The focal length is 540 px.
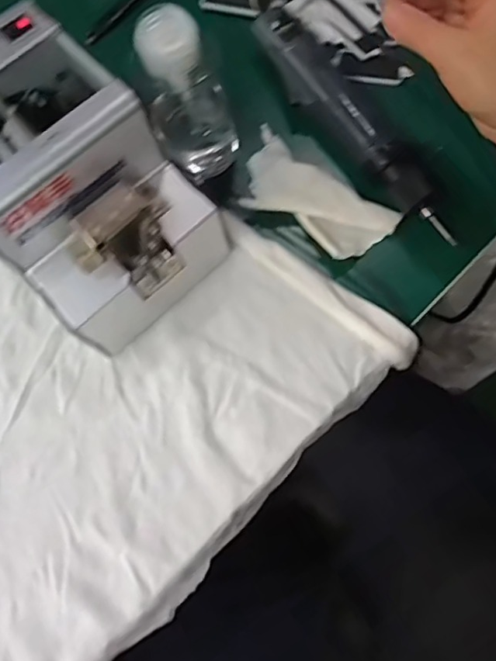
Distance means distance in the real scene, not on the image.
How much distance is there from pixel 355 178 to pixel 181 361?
21.0cm

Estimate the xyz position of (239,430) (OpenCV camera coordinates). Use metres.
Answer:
(-0.005, 0.071, 0.398)

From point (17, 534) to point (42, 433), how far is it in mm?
68

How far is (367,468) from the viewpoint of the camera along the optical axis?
0.56m

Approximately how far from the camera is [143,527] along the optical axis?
0.39m

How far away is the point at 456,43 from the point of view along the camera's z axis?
30.8 cm

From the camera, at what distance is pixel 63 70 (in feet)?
1.21

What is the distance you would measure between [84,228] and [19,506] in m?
0.21

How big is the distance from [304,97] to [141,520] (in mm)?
353

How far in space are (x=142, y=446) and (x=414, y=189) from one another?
0.28m

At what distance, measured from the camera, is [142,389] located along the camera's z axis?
1.365ft

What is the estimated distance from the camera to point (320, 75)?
43.9cm

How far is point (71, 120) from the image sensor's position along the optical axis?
31.5 cm

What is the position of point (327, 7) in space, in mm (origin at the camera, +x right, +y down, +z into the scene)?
(74, -300, 470)

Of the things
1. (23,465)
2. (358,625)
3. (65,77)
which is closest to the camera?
(65,77)

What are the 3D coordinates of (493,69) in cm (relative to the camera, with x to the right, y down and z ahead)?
(14.9, -15.8, 30.6)

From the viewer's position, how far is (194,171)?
45.8cm

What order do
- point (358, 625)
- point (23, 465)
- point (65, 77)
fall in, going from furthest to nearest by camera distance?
point (358, 625) → point (23, 465) → point (65, 77)

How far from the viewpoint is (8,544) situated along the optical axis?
0.40 metres

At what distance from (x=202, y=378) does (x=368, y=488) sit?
23.9cm

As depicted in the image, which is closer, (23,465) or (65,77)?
(65,77)
